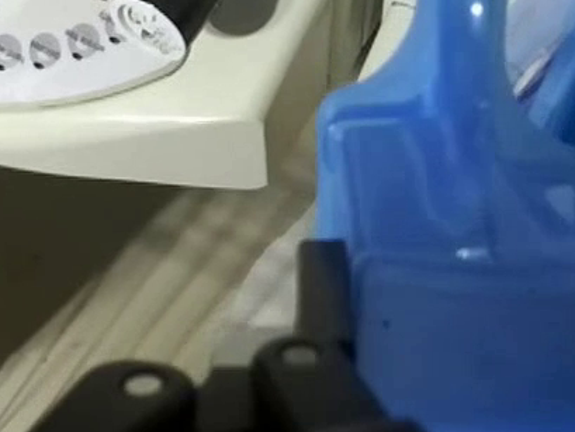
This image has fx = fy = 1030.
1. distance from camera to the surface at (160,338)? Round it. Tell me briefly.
Maybe 83cm.
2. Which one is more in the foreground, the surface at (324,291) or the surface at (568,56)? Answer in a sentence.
The surface at (324,291) is nearer.
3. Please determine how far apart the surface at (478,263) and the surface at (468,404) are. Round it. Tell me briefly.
roughly 2cm
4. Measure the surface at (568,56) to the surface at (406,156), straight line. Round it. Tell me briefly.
About 12cm.
